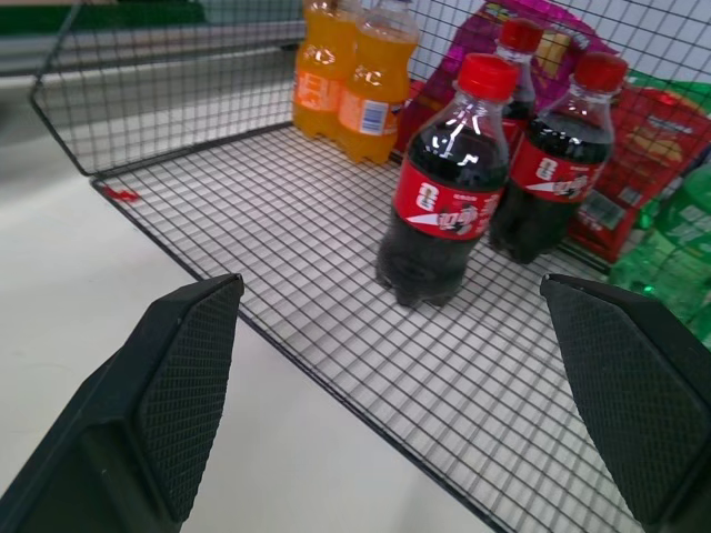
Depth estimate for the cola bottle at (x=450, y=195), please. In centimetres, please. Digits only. 23.9
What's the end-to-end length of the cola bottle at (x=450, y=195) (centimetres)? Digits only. 15.5
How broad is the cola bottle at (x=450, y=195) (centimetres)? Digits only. 5.8
